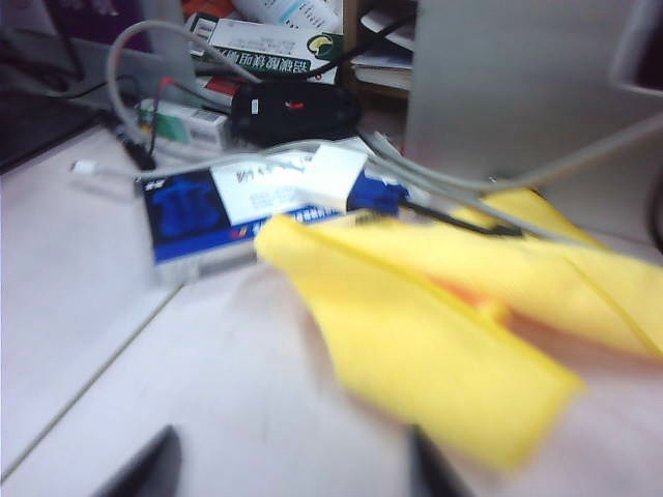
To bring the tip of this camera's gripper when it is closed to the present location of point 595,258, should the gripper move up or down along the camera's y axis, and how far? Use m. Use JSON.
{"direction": "up", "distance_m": 0.031}

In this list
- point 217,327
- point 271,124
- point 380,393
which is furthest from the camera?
point 271,124

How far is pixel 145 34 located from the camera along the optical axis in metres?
0.393

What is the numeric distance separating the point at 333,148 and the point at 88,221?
196 millimetres

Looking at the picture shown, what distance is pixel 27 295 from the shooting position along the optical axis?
30.3 centimetres

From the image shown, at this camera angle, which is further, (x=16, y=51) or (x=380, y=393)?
(x=16, y=51)

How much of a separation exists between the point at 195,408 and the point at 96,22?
0.344 m

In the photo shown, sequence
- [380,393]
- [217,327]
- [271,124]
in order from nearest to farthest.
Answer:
1. [380,393]
2. [217,327]
3. [271,124]

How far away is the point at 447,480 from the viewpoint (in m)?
0.081

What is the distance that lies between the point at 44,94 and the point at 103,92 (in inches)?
2.89

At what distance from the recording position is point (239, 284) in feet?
1.022

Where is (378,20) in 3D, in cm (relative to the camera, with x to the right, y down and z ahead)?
(3.4, -18.7, 39.0)

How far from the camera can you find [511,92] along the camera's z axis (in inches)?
12.50

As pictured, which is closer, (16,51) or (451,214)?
(451,214)

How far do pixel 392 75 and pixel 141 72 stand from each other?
22.3 centimetres

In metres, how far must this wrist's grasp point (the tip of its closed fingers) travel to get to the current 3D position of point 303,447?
0.146

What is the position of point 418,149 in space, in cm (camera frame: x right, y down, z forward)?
(6.3, -7.7, 37.1)

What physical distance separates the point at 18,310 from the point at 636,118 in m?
0.403

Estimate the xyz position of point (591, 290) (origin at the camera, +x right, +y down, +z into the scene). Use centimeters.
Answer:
(13.1, 2.2, 24.5)

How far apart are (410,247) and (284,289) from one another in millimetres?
95

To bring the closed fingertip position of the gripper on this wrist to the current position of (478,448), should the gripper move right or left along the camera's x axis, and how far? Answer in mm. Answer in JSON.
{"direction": "right", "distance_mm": 71}

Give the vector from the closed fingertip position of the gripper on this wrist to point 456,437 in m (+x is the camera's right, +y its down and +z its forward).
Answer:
(0.063, 0.049, 0.118)

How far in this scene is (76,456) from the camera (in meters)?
0.225

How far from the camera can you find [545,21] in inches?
11.24

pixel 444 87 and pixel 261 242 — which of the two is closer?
pixel 261 242

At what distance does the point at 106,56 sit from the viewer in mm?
422

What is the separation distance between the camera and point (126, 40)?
0.399m
